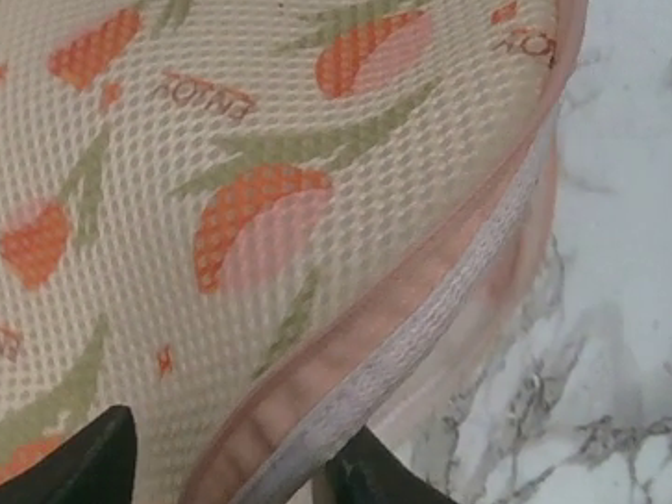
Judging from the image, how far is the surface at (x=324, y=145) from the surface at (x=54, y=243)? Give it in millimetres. 61 mm
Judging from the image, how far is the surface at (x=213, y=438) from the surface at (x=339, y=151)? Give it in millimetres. 54 mm
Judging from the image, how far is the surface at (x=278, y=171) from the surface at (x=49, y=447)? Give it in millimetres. 71 mm
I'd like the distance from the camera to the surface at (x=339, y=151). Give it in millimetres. 141 mm
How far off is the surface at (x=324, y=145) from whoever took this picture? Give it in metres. 0.142 m
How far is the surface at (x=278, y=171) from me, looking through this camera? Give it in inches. 5.6 in
